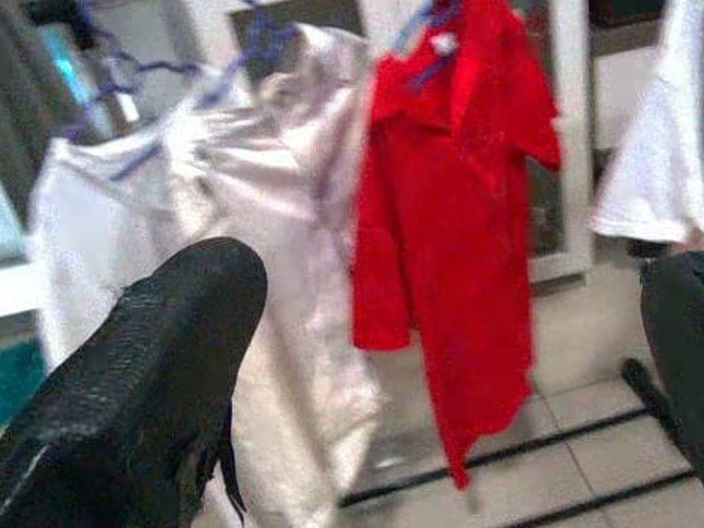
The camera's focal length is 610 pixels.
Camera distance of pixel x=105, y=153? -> Its depth is about 582 mm.
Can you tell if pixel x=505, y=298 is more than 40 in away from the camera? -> No
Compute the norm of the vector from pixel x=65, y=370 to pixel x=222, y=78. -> They're about 581 mm apart.
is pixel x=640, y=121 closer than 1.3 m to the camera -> Yes
